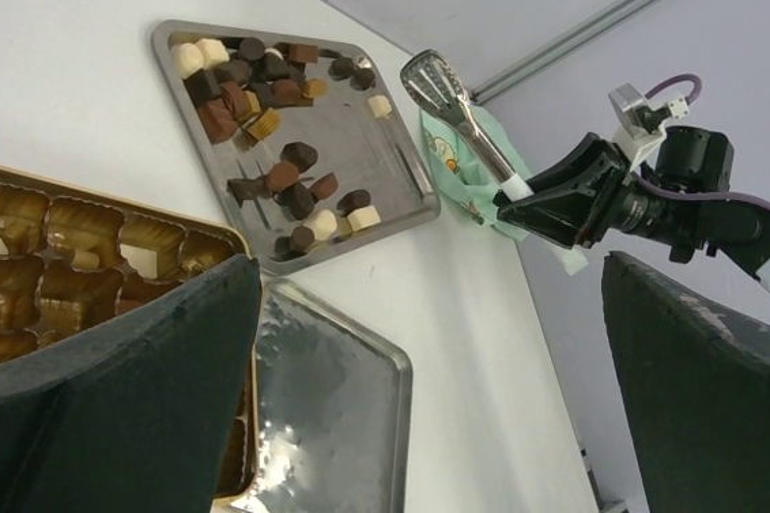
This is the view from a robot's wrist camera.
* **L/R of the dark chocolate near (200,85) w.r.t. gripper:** left
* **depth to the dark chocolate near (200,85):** 0.521m
